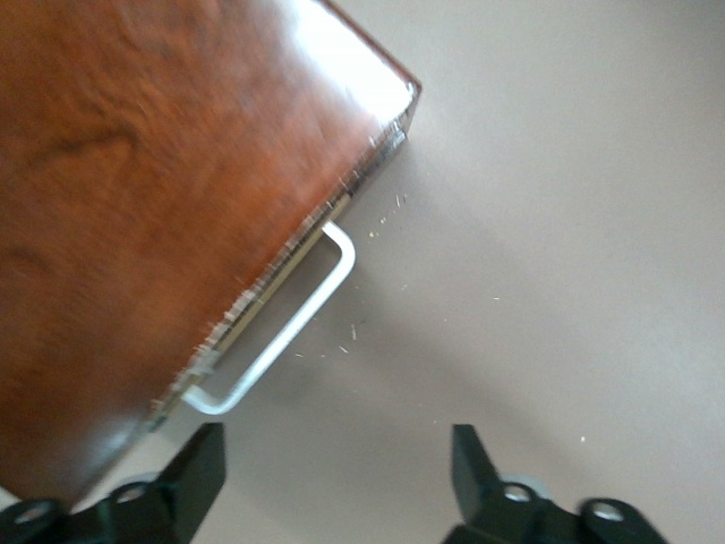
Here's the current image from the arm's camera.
Pixel (271, 168) lies at a distance from the white handle @ (292, 329) of about 15 cm.
Of the pair the white handle @ (292, 329) and pixel (568, 483), the one farther out is pixel (568, 483).
Measured from the camera, the closer of pixel (364, 125) and pixel (690, 19) is pixel (364, 125).
The z-distance from the camera to pixel (129, 260) is 24 cm.
From the viewpoint of this photo, pixel (271, 168) is 23 cm away.
Out of pixel (391, 78) and pixel (457, 364), the one further from the camera is pixel (457, 364).
As the crow flies, pixel (391, 78) to pixel (690, 19) is 36 cm.
The direct distance between pixel (568, 483) and pixel (457, 364) works out to 19 cm.
